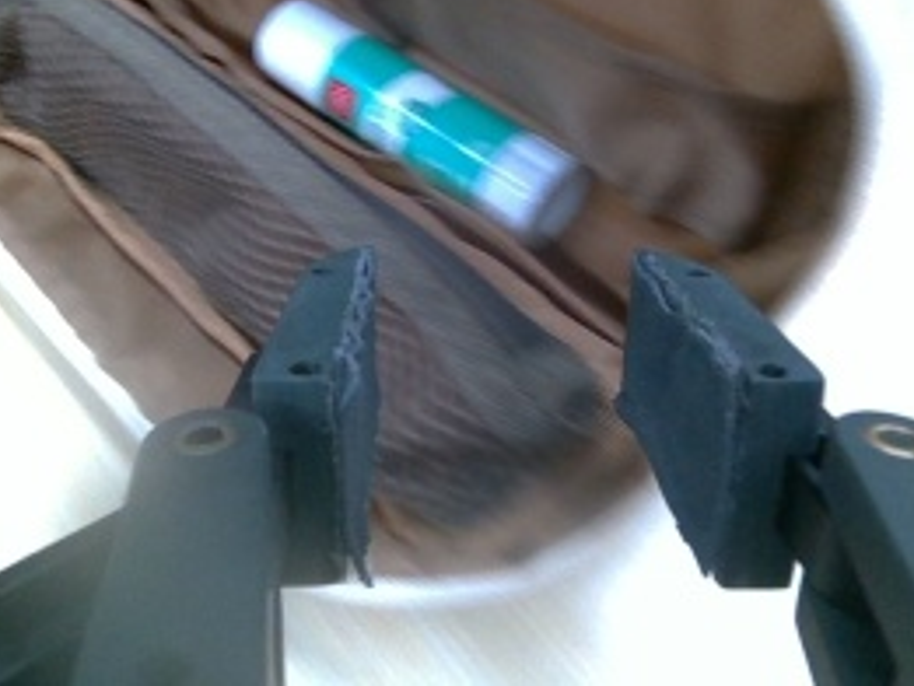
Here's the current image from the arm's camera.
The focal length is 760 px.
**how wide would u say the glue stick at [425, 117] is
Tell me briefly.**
In reality, the glue stick at [425, 117] is 2.3 centimetres wide.

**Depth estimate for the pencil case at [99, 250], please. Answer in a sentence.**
The pencil case at [99, 250] has a depth from the camera of 19.0 centimetres.

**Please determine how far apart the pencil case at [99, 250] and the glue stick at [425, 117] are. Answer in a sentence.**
The actual distance between the pencil case at [99, 250] and the glue stick at [425, 117] is close to 8.8 centimetres.

